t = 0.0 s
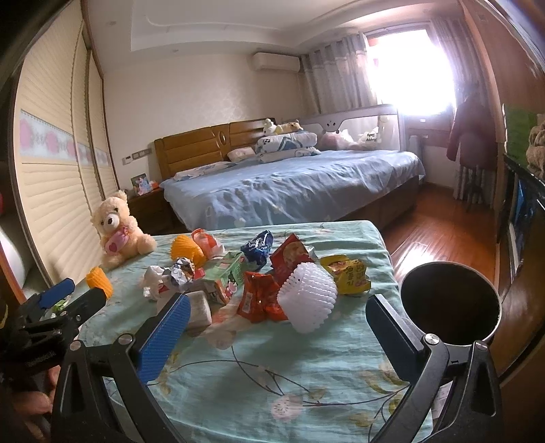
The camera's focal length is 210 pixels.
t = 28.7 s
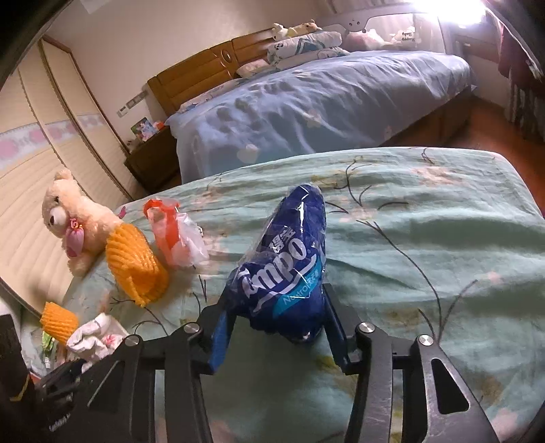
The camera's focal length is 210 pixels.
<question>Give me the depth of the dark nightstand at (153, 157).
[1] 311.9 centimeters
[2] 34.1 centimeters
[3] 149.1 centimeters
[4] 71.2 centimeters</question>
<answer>3</answer>
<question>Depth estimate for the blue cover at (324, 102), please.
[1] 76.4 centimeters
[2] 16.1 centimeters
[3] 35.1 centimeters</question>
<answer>3</answer>
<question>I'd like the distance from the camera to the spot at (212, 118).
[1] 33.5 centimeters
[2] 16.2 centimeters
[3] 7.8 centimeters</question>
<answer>1</answer>
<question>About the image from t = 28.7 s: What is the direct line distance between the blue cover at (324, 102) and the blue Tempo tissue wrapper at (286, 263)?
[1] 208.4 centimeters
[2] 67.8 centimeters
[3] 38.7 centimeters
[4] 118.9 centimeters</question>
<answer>3</answer>
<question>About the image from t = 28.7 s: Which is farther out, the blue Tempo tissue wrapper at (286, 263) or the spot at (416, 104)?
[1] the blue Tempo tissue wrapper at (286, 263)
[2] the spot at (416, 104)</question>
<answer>2</answer>
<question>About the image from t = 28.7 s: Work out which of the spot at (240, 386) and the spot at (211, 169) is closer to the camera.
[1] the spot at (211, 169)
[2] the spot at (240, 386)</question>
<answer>2</answer>
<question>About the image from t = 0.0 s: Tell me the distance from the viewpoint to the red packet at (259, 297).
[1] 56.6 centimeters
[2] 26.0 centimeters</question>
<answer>2</answer>
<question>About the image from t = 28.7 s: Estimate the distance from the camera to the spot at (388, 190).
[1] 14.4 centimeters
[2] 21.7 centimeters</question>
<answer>1</answer>
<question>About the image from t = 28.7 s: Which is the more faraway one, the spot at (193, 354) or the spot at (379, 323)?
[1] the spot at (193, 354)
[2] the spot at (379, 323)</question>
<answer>2</answer>
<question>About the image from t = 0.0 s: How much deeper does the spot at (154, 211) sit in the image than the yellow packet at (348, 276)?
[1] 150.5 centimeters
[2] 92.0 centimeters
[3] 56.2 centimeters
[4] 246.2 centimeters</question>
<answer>1</answer>
